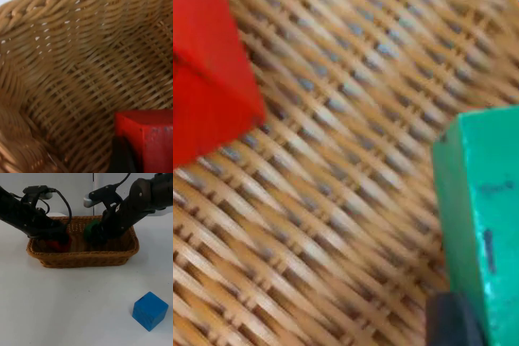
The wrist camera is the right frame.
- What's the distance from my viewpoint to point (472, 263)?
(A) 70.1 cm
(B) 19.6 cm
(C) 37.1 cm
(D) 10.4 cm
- D
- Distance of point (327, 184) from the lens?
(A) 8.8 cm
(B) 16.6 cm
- B
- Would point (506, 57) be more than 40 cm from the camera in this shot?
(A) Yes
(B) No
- B
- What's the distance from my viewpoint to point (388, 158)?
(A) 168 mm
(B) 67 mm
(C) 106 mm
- A
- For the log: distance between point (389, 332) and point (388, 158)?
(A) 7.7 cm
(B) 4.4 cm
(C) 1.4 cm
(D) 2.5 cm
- B
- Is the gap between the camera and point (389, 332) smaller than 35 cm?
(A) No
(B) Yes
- B
